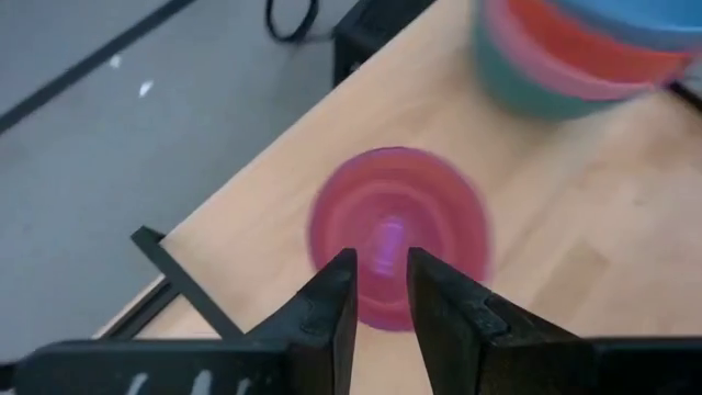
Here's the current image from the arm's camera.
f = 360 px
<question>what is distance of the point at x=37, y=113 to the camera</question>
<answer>1.32 metres</answer>
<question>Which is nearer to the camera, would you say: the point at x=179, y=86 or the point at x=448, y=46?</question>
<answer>the point at x=448, y=46</answer>
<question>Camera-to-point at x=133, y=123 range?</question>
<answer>1.34 metres</answer>
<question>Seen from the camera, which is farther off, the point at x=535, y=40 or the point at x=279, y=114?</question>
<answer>the point at x=279, y=114</answer>
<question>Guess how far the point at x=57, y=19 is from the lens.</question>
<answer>1.42 metres</answer>
